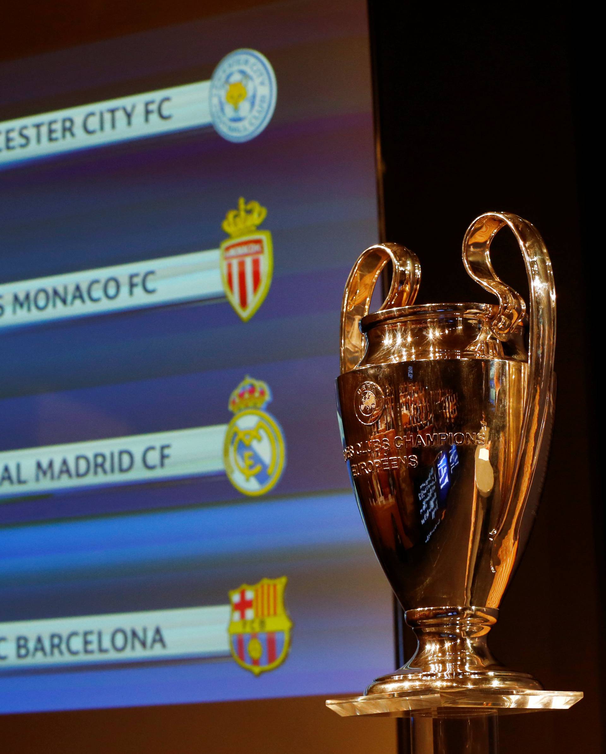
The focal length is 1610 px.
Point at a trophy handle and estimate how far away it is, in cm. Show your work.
Location: (535, 353)
Endpoints: (505, 583), (514, 215)
Size in pixels = √((514 - 505)² + (583 - 215)²) = 368 px
Actual size ≈ 56.9 cm
Depth = focal length · actual size / size in pixels = 1610 · 56.9 / 368 = 248.9 cm
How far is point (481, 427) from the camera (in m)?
2.442
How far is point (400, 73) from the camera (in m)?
3.486
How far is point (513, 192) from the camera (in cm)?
332.7
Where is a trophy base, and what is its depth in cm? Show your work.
Location: (455, 702)
Endpoints: (326, 704), (582, 697)
Size in pixels = √((582 - 326)² + (704 - 697)²) = 256 px
Actual size ≈ 36.7 cm
Depth = focal length · actual size / size in pixels = 1610 · 36.7 / 256 = 230.8 cm
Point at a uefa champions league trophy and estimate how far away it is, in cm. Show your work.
Location: (451, 464)
Endpoints: (436, 739), (481, 216)
Size in pixels = √((481 - 436)² + (739 - 216)²) = 525 px
Actual size ≈ 80.8 cm
Depth = focal length · actual size / size in pixels = 1610 · 80.8 / 525 = 247.8 cm
